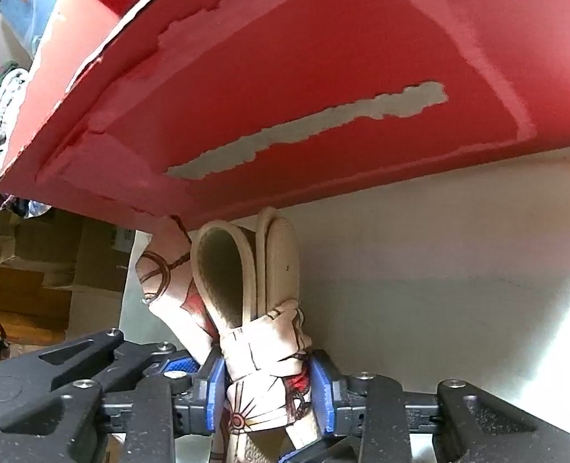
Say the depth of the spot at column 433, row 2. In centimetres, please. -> Approximately 8 cm
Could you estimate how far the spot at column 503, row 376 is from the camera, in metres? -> Approximately 0.13 m
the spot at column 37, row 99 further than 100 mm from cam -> Yes
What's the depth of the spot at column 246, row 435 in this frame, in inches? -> Approximately 5 in
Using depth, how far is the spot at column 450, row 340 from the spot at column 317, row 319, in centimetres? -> Approximately 7 cm
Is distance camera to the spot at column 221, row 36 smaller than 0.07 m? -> No
